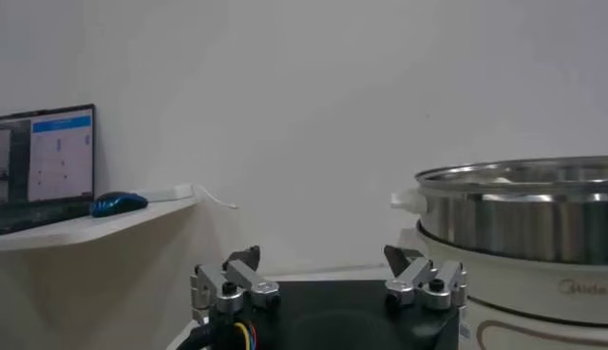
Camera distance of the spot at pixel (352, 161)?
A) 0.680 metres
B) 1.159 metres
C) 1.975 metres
A) 0.680 metres
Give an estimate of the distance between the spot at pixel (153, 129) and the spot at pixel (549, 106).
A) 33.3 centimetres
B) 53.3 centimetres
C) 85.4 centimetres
C) 85.4 centimetres
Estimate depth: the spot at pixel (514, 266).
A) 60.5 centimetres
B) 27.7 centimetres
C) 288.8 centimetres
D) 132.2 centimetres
B) 27.7 centimetres
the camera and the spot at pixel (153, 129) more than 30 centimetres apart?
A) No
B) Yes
B) Yes
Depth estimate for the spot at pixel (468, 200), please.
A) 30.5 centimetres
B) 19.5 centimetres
A) 30.5 centimetres
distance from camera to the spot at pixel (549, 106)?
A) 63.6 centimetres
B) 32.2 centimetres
A) 63.6 centimetres
